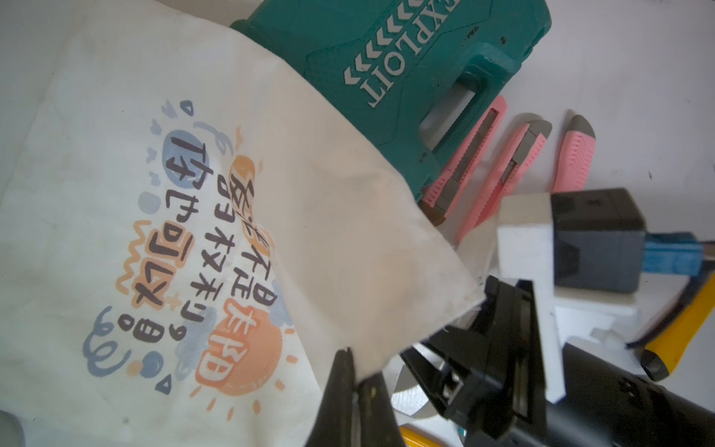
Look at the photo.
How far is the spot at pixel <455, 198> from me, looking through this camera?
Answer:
25.5cm
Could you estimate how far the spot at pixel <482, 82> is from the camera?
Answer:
23.4cm
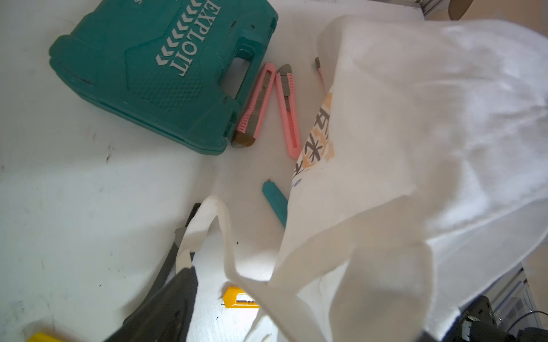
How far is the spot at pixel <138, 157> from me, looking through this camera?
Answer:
24.8cm
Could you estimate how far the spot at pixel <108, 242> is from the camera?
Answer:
22.4cm
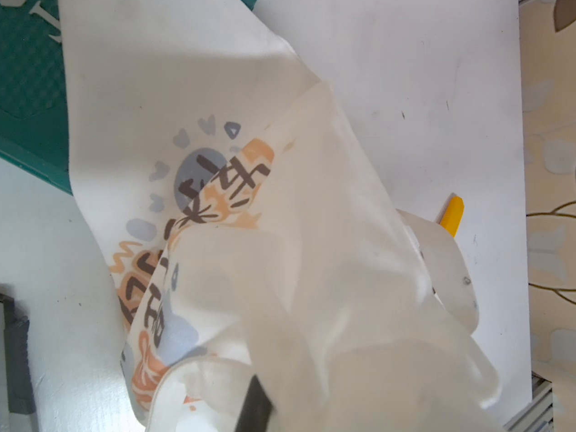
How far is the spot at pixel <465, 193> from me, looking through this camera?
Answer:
46.7cm
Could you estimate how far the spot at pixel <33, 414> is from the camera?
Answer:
19.4cm
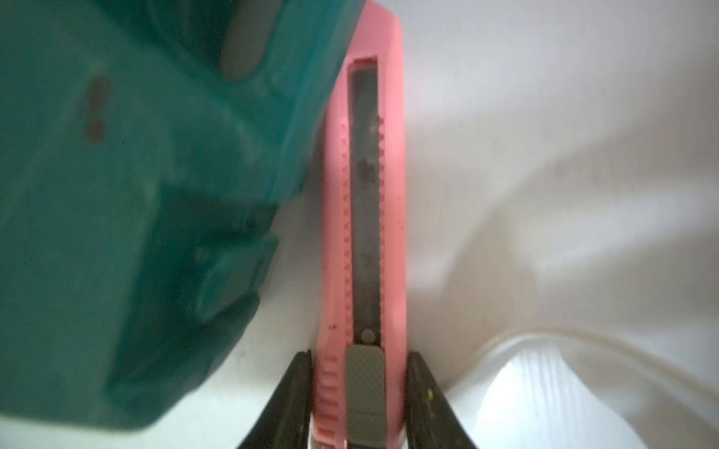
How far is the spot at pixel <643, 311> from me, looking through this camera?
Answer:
8.6cm
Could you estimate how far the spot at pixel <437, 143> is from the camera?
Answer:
8.4cm
